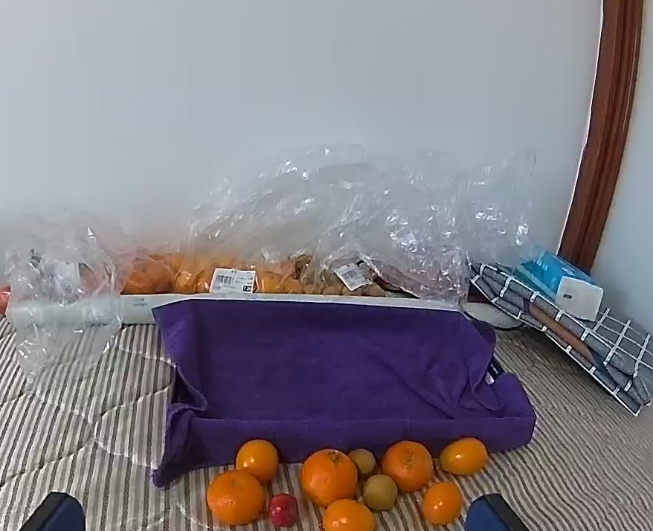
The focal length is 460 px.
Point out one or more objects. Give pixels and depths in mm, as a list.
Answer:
- purple towel [337,371]: 460 mm

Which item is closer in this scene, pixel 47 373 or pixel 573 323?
pixel 47 373

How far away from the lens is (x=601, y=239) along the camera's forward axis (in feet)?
2.532

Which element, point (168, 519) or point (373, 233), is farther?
point (373, 233)

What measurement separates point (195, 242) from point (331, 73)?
0.303 metres

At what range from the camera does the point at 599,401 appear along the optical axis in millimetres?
480

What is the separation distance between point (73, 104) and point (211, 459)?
1.640 feet

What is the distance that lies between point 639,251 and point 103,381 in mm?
840

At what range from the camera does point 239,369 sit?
44.2 centimetres

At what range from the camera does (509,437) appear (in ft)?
1.218

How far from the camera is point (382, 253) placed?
62.1 centimetres

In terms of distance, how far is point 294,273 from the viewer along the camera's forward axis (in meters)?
0.615

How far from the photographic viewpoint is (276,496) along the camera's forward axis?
285 millimetres

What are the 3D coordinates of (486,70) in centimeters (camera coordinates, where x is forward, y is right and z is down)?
(65.8, 25.7, -32.2)

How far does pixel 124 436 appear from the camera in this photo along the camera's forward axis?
0.341m

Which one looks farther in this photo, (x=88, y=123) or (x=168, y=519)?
(x=88, y=123)

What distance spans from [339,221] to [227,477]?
0.421 meters

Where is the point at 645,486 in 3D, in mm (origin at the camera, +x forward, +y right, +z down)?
(346, 339, 199)
